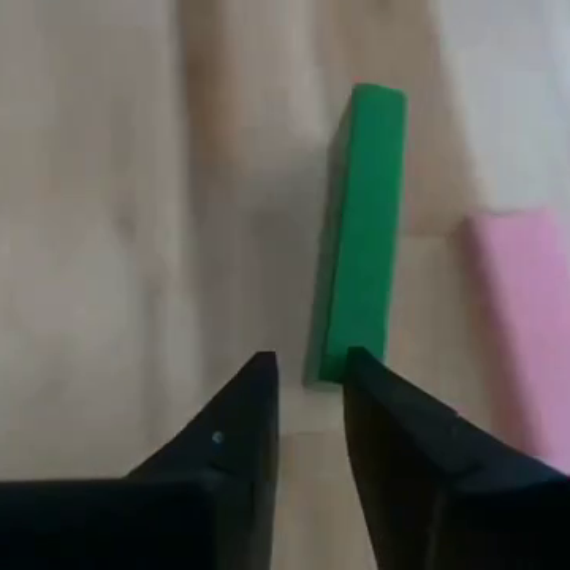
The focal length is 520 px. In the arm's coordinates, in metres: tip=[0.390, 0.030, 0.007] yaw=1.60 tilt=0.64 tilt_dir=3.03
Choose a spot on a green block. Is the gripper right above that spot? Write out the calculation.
Green block: pixel (366, 149)
Where the gripper would land: (311, 379)
Error right in the picture ≈ 0.012 m
Error up in the picture ≈ 0.053 m
Picture right, in the arm's axes = (cos(yaw), sin(yaw)) = (cos(1.60), sin(1.60)) = (-0.029, 1.000)
Picture up, in the arm's axes = (-sin(yaw), cos(yaw)) = (-1.000, -0.029)
Move = error right × picture right + error up × picture up = 0.012 × (-0.029, 1.000) + 0.053 × (-1.000, -0.029) = (-0.053, 0.010) m
Target = tip + move = (0.390, 0.030) + (-0.053, 0.010) = (0.337, 0.040) m
Distance to move = √((-0.053)² + 0.010²) = 0.054 m
Lined up (within 0.02 m)? 0.054 ≥ 0.02, so no
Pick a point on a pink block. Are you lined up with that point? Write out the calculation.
Pink block: pixel (556, 395)
Where the gripper would land: (311, 379)
Error right in the picture ≈ 0.065 m
Error up in the picture ≈ -0.003 m
Picture right, in the arm's axes = (cos(yaw), sin(yaw)) = (cos(1.60), sin(1.60)) = (-0.029, 1.000)
Picture up, in the arm's axes = (-sin(yaw), cos(yaw)) = (-1.000, -0.029)
Move = error right × picture right + error up × picture up = 0.065 × (-0.029, 1.000) + (-0.003) × (-1.000, -0.029) = (0.001, 0.065) m
Target = tip + move = (0.390, 0.030) + (0.001, 0.065) = (0.391, 0.095) m
Distance to move = √(0.001² + 0.065²) = 0.065 m
Lined up (within 0.02 m)? 0.065 ≥ 0.02, so no
